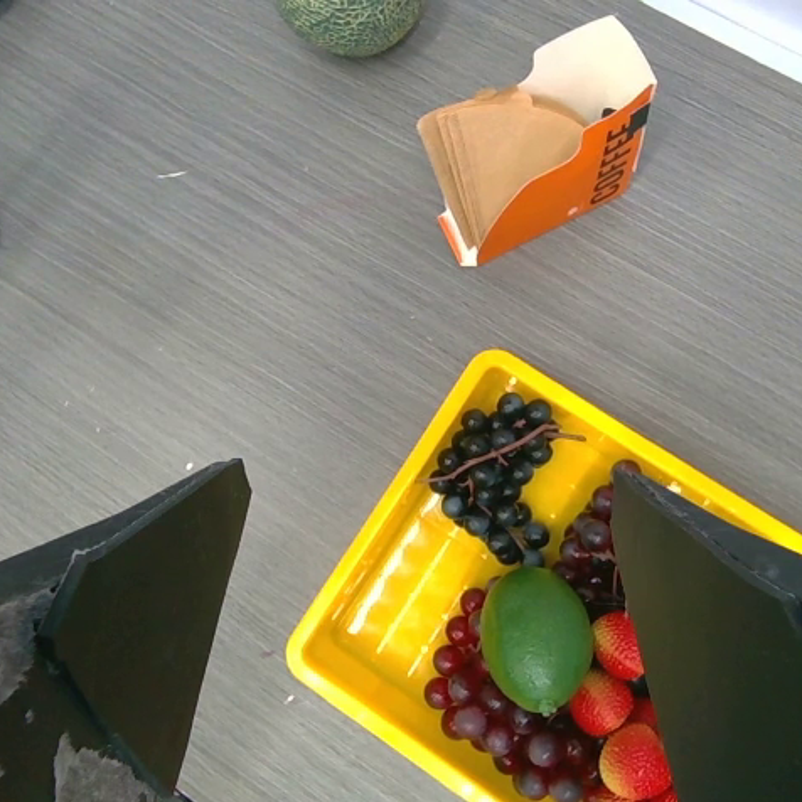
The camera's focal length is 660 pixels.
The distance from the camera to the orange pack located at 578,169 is 43.2 centimeters.
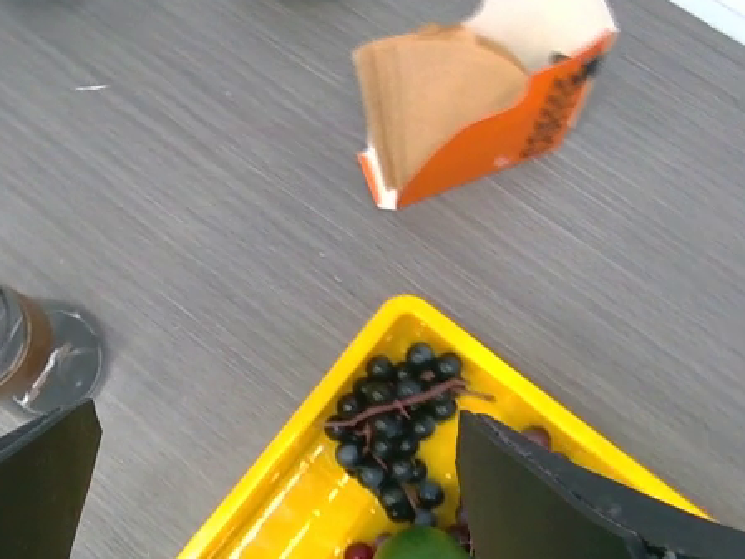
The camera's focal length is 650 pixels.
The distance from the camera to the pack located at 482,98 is 43.2 centimeters.
